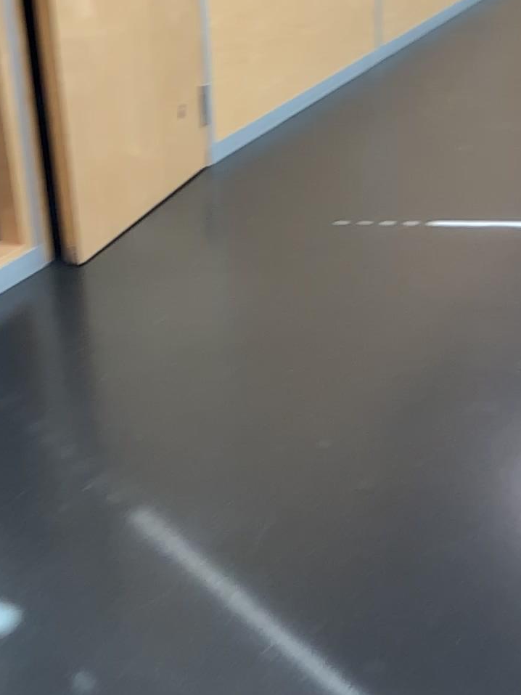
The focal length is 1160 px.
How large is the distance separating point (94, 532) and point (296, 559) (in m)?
0.44

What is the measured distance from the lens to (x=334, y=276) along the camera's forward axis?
11.7 ft

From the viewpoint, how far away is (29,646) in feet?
7.30

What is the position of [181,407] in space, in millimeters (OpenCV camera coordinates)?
(-198, 148, 2942)

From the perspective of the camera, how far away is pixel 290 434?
2.82 meters

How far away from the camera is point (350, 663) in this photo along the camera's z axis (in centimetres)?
216

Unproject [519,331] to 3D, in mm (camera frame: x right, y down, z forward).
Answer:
(715, -47, 3228)

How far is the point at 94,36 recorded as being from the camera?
363 cm

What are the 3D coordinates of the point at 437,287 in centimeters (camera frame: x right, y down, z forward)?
(53, -18, 347)

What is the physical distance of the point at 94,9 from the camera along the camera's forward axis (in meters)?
3.60

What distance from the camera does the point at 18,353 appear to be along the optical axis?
10.6 ft

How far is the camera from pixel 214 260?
370 cm

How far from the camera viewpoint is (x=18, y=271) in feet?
11.9
